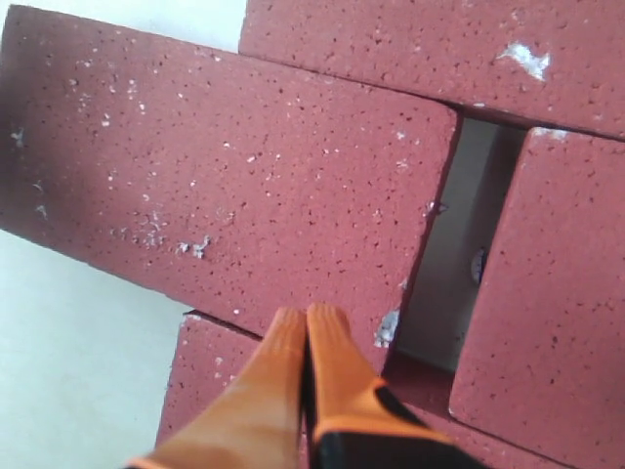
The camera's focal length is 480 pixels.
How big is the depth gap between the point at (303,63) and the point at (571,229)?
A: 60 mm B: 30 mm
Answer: B
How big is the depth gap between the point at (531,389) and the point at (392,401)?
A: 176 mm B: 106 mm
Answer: B
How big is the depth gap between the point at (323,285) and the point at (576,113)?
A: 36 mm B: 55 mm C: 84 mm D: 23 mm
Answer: A
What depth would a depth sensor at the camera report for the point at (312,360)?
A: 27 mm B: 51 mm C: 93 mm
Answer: C
